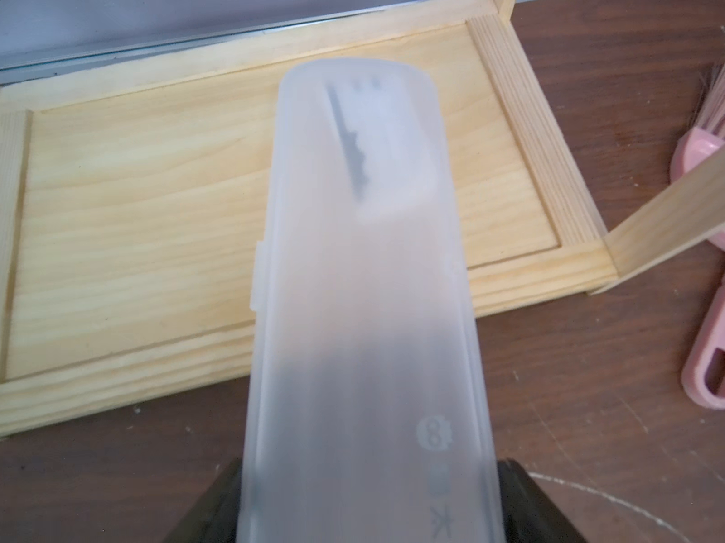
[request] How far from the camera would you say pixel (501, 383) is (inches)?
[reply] 5.3 in
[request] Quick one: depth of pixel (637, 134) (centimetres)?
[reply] 17.7 cm
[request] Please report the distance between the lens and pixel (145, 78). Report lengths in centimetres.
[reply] 19.1 cm
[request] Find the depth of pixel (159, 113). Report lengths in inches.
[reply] 7.3 in
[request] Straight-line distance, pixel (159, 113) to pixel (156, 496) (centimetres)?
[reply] 18.5 cm
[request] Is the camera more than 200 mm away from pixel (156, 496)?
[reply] no
